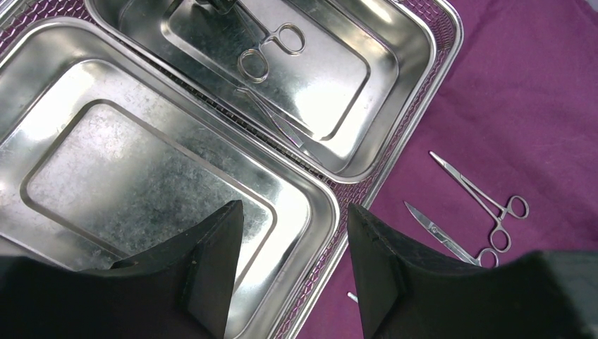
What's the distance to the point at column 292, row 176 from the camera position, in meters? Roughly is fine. Around 0.24 m.
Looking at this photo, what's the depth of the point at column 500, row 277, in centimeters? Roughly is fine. Roughly 4 cm.
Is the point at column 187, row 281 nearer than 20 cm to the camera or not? yes
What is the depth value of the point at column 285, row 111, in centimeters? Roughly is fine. 27 cm or so.
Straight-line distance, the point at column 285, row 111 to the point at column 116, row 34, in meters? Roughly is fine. I get 0.14 m.
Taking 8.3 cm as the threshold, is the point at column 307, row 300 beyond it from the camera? yes
